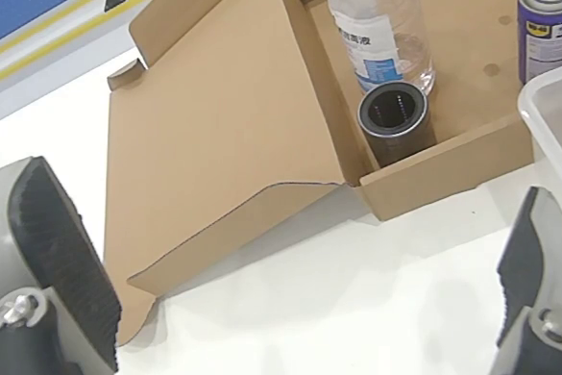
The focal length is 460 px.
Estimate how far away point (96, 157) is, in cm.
54.8
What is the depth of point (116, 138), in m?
0.541
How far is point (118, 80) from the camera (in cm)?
58.8
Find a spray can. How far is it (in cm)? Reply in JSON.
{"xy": [550, 15], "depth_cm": 29.2}
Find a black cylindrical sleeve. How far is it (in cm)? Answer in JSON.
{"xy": [394, 122], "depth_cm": 34.8}
